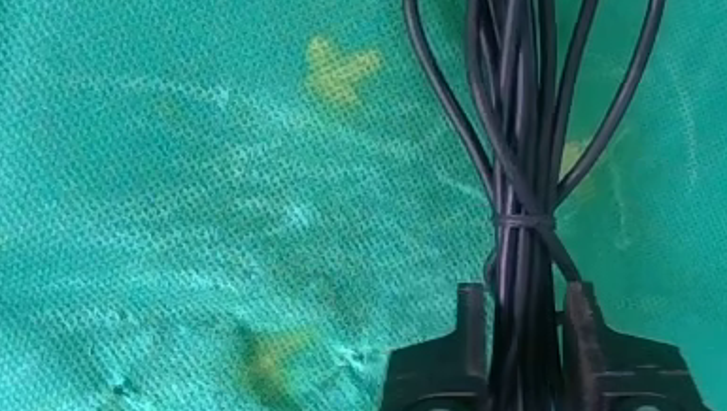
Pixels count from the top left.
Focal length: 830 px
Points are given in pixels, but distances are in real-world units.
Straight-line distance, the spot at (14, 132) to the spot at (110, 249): 0.025 metres.
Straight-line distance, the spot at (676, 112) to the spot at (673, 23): 0.019 metres.
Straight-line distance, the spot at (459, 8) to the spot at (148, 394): 0.096 metres.
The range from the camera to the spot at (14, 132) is 0.152 metres.
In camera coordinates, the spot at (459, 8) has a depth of 0.165 metres.
